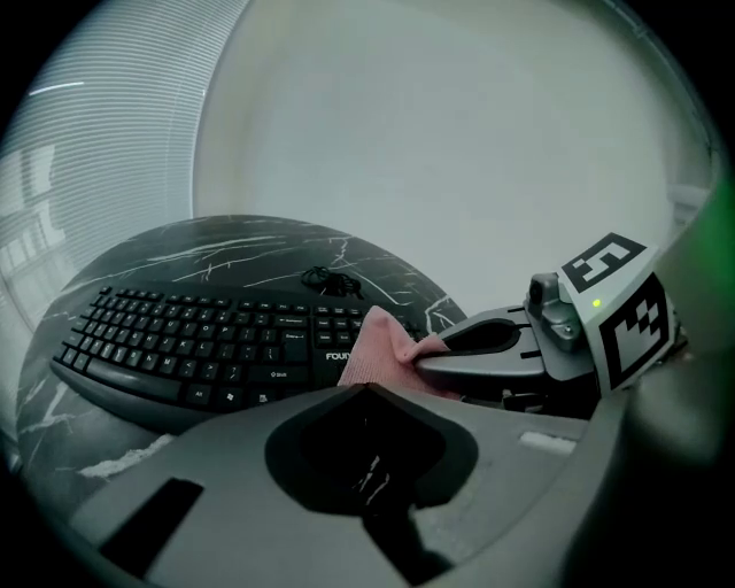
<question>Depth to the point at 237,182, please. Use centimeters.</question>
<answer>83.6</answer>
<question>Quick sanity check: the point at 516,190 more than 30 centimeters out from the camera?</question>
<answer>yes</answer>
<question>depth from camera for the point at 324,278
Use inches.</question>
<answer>10.3</answer>
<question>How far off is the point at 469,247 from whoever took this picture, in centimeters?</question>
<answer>66.3</answer>
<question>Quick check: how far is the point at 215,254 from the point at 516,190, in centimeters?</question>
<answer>98.7</answer>
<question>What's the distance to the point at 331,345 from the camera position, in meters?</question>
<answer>0.158</answer>
